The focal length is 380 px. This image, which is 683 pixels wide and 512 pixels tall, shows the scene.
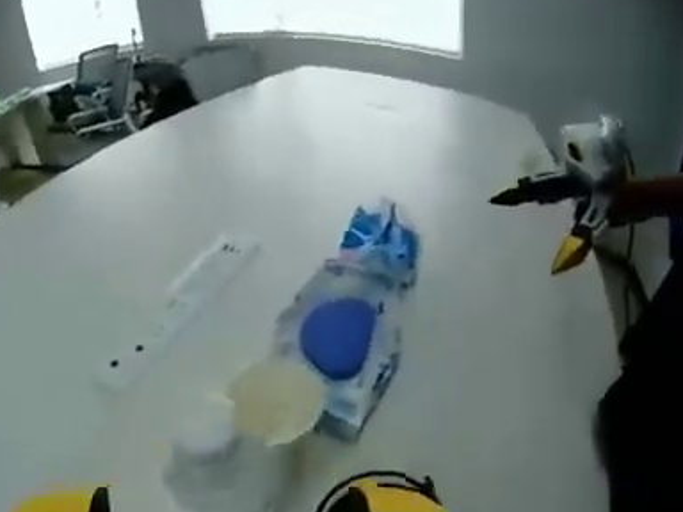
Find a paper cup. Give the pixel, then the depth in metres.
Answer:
[276,395], 0.266 metres

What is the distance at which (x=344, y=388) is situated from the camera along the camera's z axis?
0.346 m

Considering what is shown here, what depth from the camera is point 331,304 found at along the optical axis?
0.425 metres

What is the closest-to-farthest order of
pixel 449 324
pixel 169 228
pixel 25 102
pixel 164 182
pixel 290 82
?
pixel 449 324 → pixel 169 228 → pixel 164 182 → pixel 290 82 → pixel 25 102

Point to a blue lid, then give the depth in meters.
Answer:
[342, 338], 0.388 meters

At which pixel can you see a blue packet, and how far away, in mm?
(381, 242), 514 mm

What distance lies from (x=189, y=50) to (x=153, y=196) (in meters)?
2.235

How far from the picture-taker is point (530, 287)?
0.504 meters

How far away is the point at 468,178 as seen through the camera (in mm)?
746

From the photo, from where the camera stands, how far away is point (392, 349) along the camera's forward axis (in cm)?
39.5

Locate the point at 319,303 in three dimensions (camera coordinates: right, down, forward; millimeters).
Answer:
(-25, 54, 429)

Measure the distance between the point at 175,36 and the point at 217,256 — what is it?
255.6 cm

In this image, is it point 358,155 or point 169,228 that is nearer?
point 169,228

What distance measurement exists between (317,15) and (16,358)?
2.298 m

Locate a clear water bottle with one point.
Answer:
(223, 470)

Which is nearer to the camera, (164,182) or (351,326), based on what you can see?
(351,326)

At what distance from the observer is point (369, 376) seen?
0.363 metres

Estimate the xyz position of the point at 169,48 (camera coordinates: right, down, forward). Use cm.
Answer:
(-113.3, -158.4, 227.8)

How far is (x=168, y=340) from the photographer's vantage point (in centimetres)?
38.4

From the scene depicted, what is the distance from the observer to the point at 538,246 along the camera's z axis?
1.918ft

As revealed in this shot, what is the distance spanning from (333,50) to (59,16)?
2620 mm
